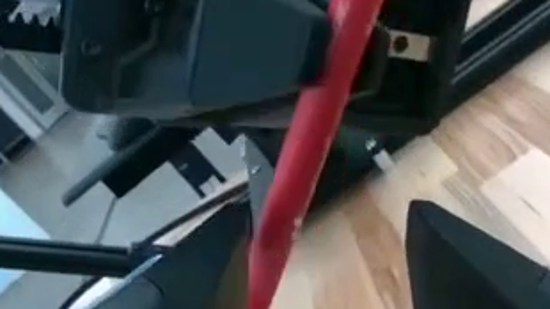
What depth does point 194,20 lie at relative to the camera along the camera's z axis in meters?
0.132

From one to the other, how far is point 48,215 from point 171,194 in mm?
1259

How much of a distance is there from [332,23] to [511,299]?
5.1 centimetres

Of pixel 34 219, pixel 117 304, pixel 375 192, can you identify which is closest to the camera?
pixel 117 304

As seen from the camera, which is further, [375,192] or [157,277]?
[375,192]

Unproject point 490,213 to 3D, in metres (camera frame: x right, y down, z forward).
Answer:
(0.128, 0.035, 0.346)

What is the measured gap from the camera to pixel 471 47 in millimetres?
493

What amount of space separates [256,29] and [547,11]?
1.341 feet

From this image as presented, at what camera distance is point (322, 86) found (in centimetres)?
10.1

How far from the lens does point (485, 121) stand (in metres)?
0.424

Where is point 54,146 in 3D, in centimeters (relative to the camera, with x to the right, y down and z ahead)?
(-168.6, -6.4, 438.5)

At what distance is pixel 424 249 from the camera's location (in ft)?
0.330

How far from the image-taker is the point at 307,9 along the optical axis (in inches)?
3.89

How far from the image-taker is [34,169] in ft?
14.097

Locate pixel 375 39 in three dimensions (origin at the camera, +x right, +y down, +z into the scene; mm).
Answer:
(18, -21, 103)

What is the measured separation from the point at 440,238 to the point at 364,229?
33.3 cm

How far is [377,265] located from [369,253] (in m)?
0.016

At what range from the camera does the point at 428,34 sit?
199 millimetres

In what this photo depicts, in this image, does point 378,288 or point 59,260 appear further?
point 59,260

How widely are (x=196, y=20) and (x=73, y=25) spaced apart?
0.117 ft

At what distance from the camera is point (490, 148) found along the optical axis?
396 millimetres

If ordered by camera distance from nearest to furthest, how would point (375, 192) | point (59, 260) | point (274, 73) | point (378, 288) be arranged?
point (274, 73)
point (378, 288)
point (375, 192)
point (59, 260)

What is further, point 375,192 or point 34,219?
point 34,219
